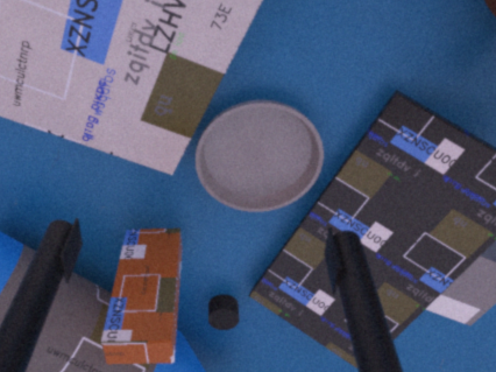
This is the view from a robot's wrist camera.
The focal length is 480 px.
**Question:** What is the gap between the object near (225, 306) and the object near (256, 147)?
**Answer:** 7.0 centimeters

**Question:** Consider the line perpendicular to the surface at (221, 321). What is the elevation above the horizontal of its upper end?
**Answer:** 90 degrees

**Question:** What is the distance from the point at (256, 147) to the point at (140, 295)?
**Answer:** 8.8 centimeters

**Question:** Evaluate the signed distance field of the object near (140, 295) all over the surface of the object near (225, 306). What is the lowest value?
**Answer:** 4.2 centimeters

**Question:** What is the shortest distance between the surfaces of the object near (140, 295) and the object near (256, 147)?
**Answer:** 3.2 centimeters

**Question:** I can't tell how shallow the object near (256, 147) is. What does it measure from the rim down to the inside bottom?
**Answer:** 0.7 centimeters

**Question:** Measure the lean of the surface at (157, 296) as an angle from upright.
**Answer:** 0 degrees

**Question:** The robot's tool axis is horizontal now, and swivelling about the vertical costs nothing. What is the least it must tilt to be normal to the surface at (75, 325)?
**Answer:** 29 degrees

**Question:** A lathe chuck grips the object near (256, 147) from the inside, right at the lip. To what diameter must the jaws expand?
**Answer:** 5.6 centimeters

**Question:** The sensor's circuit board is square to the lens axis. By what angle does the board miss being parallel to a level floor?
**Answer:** 35 degrees

